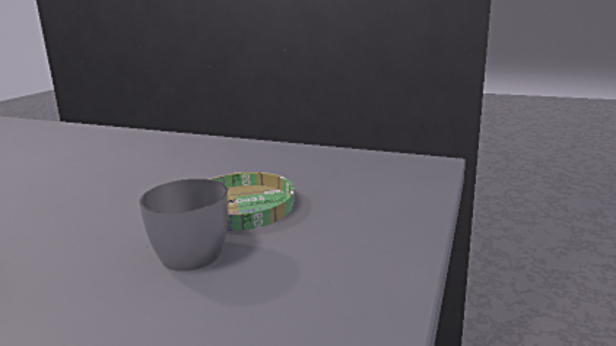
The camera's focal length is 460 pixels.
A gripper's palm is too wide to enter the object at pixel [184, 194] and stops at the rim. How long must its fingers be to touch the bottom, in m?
Approximately 0.044 m
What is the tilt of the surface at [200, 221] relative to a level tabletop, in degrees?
Approximately 87 deg
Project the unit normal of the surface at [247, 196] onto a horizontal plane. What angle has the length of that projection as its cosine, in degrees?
Approximately 90 deg
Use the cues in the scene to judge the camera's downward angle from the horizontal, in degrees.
Approximately 21 deg
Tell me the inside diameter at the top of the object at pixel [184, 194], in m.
Approximately 0.058 m
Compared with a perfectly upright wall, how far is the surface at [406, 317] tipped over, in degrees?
Approximately 90 deg
